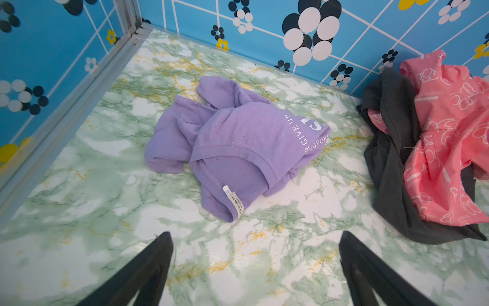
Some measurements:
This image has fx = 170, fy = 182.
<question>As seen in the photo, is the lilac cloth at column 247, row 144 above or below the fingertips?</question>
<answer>above</answer>
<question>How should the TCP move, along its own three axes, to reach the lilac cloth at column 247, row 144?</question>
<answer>left: 0.8 centimetres / down: 4.9 centimetres / forward: 20.6 centimetres</answer>
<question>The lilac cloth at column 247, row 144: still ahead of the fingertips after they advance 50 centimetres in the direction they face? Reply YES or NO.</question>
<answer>NO</answer>
